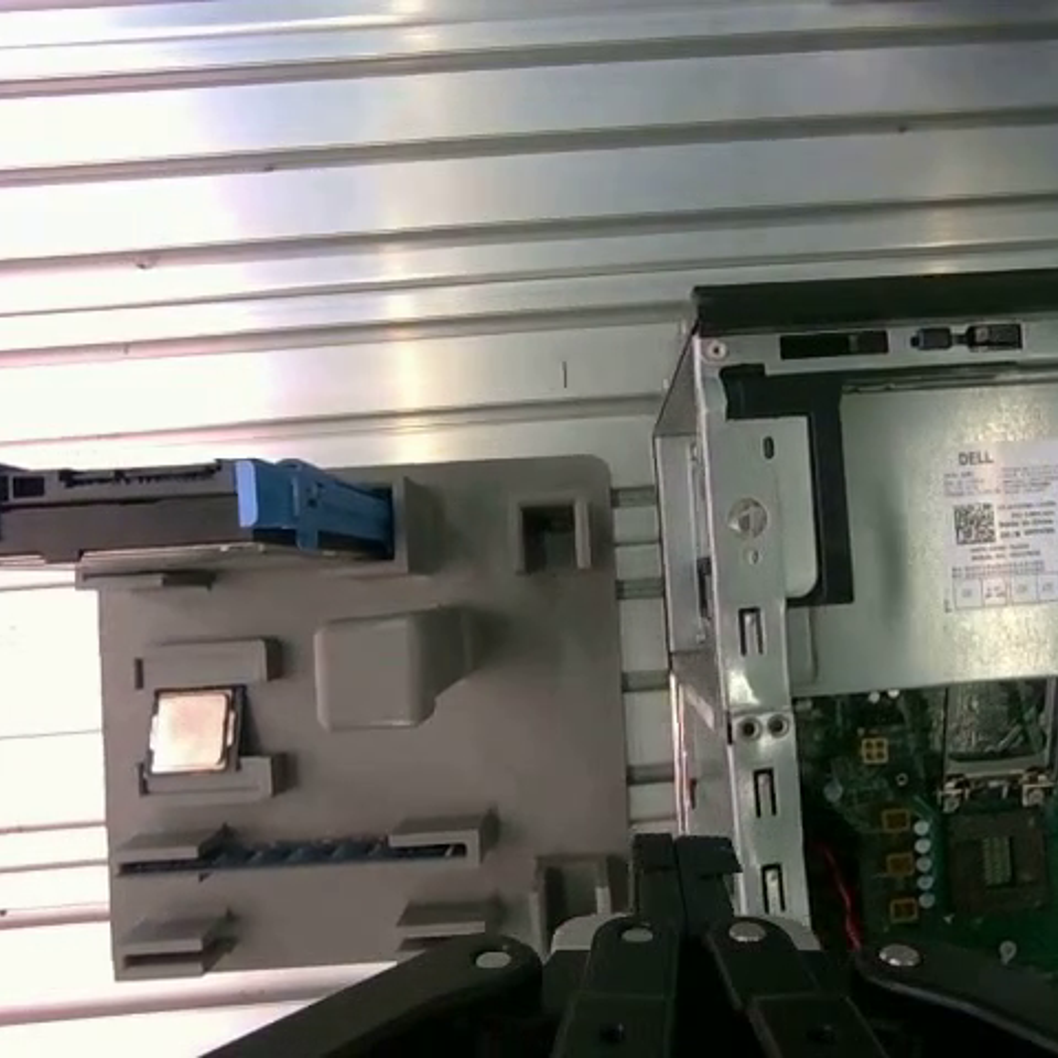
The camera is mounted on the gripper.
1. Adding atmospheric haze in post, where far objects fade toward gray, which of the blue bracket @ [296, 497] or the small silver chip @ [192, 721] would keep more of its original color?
The blue bracket
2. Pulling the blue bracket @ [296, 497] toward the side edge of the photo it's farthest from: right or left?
Right
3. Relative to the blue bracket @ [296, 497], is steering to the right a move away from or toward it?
Away from
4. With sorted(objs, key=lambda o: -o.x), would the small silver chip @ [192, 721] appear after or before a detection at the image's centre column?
After
